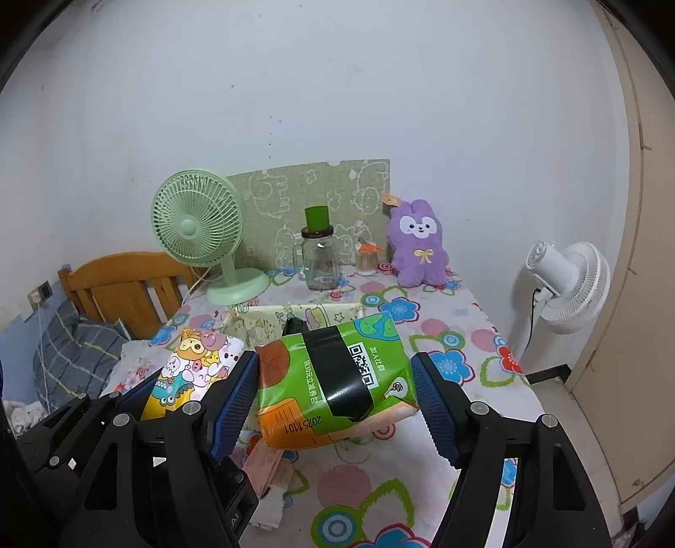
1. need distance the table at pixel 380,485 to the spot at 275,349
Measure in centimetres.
21.7
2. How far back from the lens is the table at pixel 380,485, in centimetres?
21.5
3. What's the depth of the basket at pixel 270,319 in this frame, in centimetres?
37.1
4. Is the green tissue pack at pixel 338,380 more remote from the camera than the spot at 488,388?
no
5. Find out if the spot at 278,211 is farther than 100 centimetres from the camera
no
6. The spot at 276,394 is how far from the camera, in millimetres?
102
